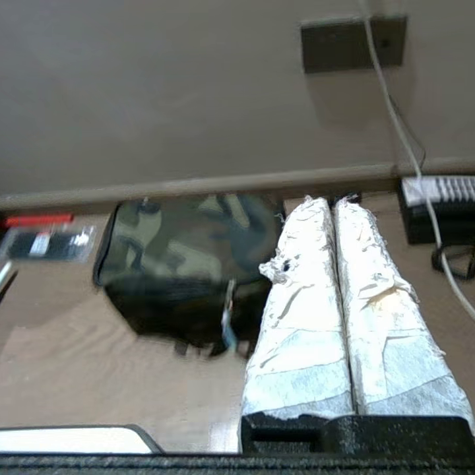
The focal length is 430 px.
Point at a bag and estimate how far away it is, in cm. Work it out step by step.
Location: (189, 243)
Edges: (171, 336), (196, 197)
Apparent span = √((196 - 171)² + (336 - 197)²) = 141 px
Real span ≈ 25.3 cm
Distance from the camera = focal length · real span / apparent span = 430 · 25.3 / 141 = 77.2 cm
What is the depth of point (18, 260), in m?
0.952
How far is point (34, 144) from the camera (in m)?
0.864
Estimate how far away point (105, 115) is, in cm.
81.3
